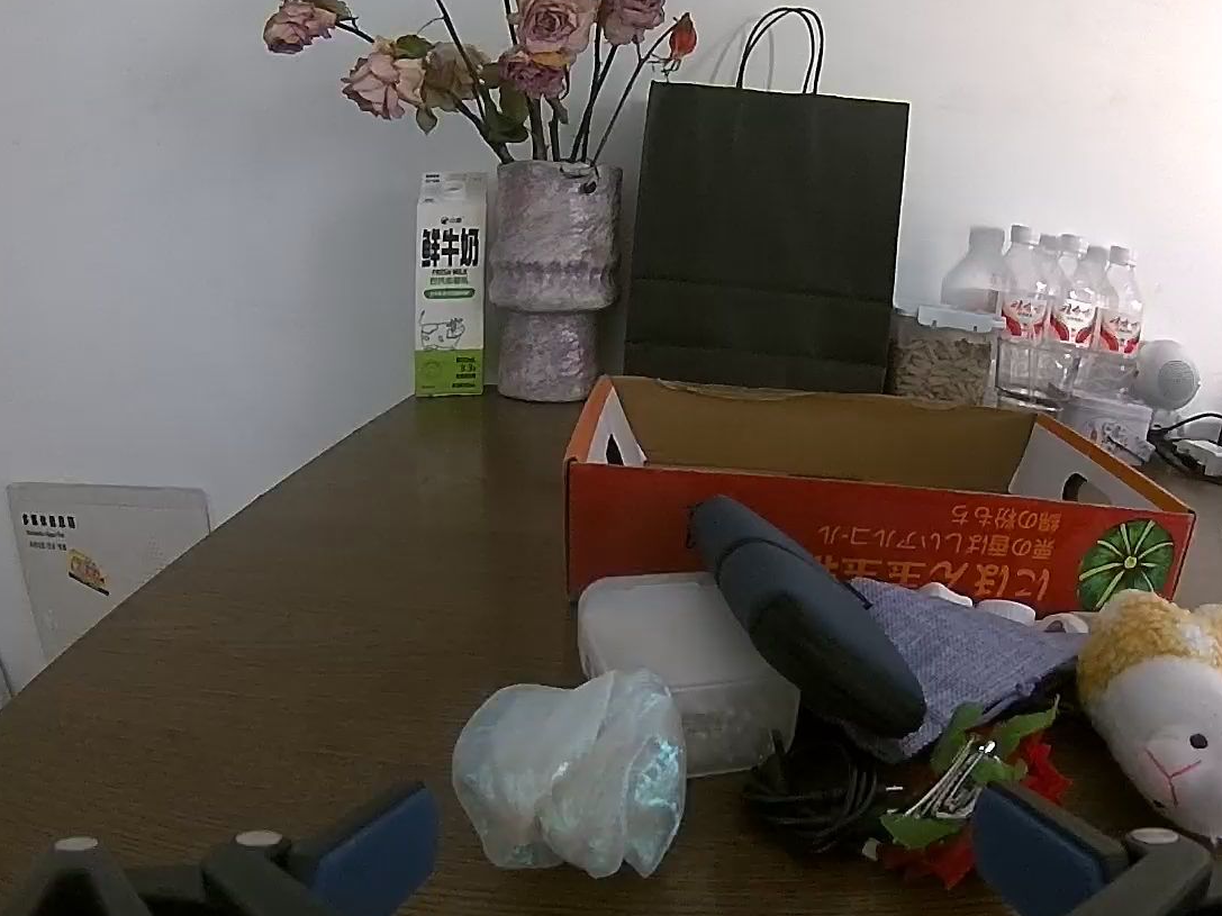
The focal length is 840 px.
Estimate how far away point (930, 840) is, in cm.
23.7
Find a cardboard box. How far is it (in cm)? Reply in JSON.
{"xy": [979, 500], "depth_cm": 38.9}
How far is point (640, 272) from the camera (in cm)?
77.2
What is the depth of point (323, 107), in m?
0.80
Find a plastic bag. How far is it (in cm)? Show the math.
Position in the image: (554, 773)
Opposite edges: (453, 774), (685, 774)
Size in pixels = 685 − 453 = 232 px
Physical size ≈ 6.6 cm
Distance from the camera = focal length × physical size / size in pixels = 840 × 6.6 / 232 = 23.9 cm
